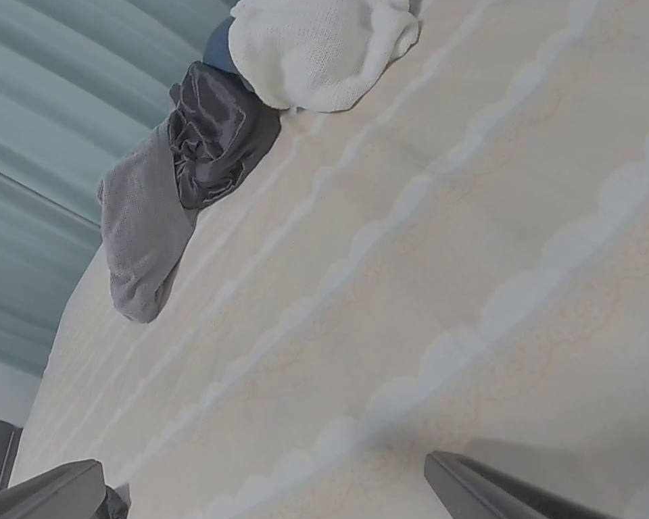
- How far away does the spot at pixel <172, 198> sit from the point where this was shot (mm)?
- about 391 millimetres
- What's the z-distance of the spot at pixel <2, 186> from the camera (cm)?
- about 122.6 centimetres
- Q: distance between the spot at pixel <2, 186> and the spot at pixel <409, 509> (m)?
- about 1.966 metres
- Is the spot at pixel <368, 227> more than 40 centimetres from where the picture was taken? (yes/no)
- no
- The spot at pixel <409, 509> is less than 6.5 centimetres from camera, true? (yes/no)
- no
